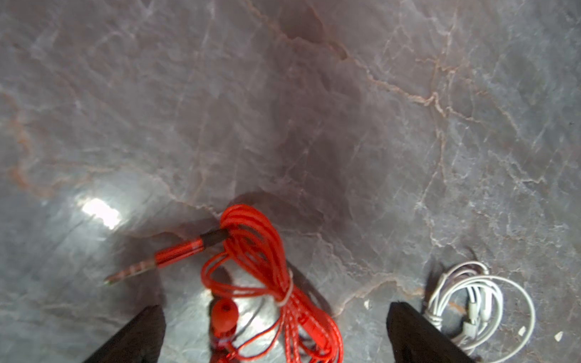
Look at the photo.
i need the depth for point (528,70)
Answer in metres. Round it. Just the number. 0.15
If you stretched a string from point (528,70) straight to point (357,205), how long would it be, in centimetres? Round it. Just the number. 13
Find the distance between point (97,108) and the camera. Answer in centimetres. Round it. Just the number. 8
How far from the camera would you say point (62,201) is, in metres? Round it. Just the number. 0.08
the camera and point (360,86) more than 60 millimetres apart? yes
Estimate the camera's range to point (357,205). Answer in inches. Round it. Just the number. 5
